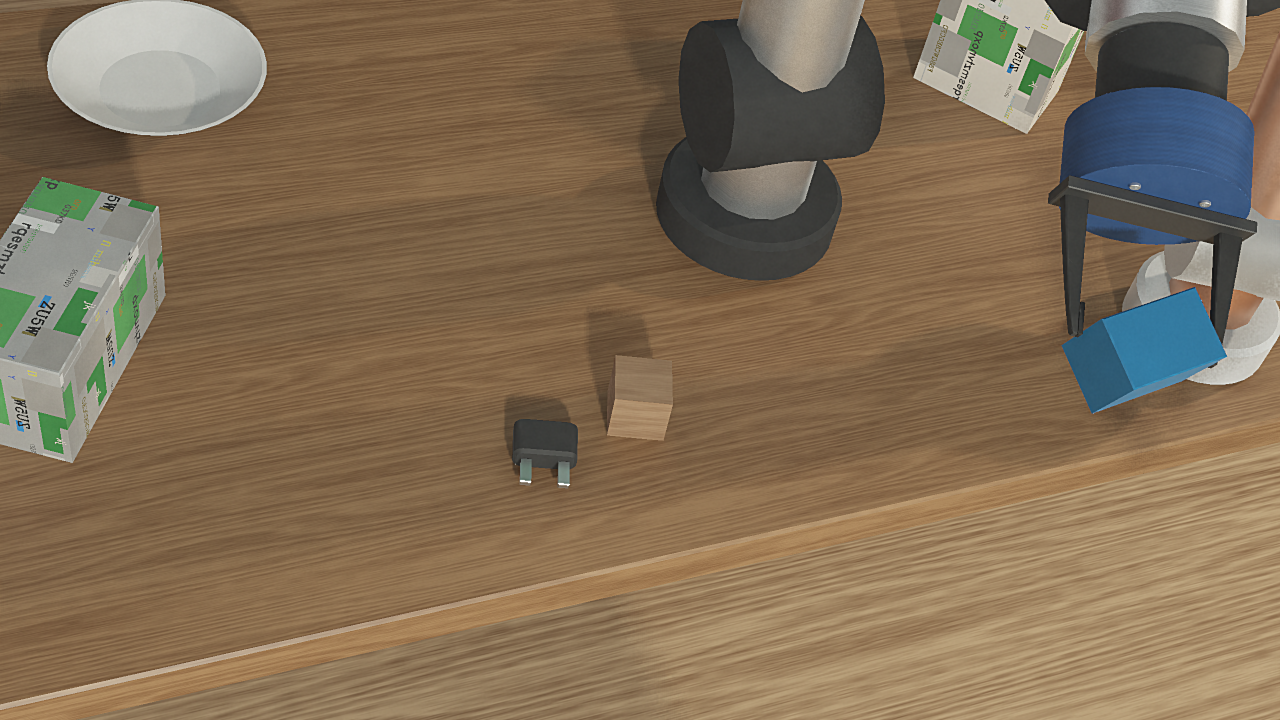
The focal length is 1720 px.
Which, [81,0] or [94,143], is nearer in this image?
[94,143]

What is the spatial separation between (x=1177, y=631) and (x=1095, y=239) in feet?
2.291

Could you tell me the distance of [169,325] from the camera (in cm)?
103.0

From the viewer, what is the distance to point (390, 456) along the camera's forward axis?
0.992 meters

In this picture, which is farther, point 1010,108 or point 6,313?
point 1010,108

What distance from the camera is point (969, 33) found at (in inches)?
49.27

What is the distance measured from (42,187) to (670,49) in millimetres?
489

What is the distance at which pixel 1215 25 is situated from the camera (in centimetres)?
77.7

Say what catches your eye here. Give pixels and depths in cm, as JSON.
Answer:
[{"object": "box", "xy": [72, 310], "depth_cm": 92.7}, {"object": "block", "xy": [1143, 349], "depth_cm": 73.4}]

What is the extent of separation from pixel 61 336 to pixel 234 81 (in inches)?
12.25

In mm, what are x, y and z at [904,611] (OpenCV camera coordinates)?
(266, 253, 1726)

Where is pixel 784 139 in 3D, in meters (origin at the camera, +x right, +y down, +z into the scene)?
(0.089, -0.135, 1.051)

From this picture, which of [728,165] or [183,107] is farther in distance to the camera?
[183,107]

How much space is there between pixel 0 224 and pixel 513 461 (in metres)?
0.359

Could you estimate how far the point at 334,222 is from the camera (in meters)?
1.108

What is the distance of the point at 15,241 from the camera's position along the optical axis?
0.953m

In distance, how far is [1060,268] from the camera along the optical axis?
1.187m

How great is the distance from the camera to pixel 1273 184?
104.7 centimetres
